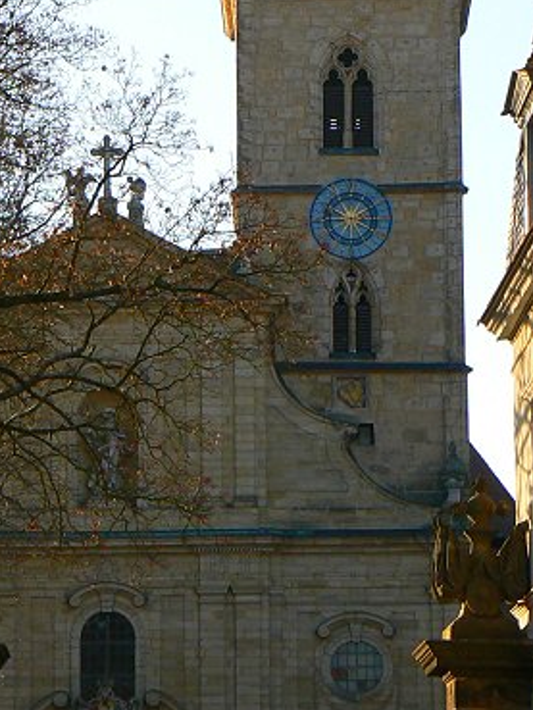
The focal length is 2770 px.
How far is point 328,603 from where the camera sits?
62.5m

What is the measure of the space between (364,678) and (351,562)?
2.59 metres

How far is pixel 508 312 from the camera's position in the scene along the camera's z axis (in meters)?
26.4

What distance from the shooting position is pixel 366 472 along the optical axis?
63654 mm

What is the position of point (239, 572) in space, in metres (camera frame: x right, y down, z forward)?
(-0.61, 4.88, 62.37)

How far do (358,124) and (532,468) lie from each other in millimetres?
44476

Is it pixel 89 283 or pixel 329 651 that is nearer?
pixel 89 283

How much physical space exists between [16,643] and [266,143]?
48.6 ft

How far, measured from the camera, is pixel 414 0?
70332mm

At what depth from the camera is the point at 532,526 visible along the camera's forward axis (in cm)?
2565

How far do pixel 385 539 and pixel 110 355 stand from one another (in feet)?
29.6

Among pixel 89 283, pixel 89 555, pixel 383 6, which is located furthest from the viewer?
pixel 383 6

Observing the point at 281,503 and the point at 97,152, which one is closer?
the point at 97,152

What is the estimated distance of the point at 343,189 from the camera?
68702mm

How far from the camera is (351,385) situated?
66.6 metres

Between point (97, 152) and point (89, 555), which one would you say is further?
point (89, 555)

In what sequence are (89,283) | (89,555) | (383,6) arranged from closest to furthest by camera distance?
(89,283)
(89,555)
(383,6)

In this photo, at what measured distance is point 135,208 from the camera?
2545 cm

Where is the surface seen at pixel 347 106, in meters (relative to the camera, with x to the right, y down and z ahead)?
(2.03, -6.25, 69.72)

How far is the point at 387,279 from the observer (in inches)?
2674

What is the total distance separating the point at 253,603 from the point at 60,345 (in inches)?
1420

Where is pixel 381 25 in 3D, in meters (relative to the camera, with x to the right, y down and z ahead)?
(2.93, -8.35, 70.26)

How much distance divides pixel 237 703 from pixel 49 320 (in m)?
37.7
